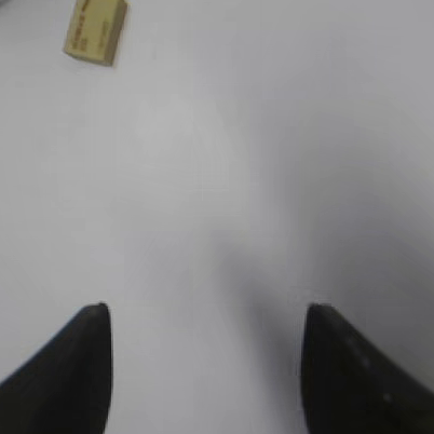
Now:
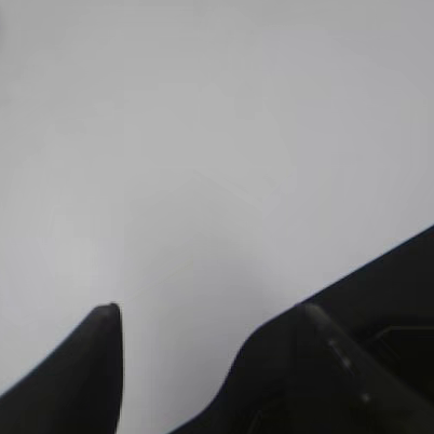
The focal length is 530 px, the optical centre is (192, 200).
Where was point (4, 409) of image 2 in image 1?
on the gripper
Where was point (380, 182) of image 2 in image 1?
out of view
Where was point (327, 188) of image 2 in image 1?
out of view
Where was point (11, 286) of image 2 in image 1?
hidden
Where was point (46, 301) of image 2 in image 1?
[155, 354]
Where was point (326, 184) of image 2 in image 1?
out of view
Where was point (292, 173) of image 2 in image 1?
out of view
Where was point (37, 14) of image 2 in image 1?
out of view
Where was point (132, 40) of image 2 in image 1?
out of view
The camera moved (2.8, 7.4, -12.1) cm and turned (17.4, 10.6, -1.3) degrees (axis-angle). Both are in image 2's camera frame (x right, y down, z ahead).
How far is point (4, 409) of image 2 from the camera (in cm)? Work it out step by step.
Same point in image 1: it moves with the camera, so can't triangulate
Depth by eye ≈ 7.8 cm
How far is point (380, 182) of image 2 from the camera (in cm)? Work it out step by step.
Same point in image 1: out of view, so can't triangulate
Depth by eye ≈ 34.9 cm
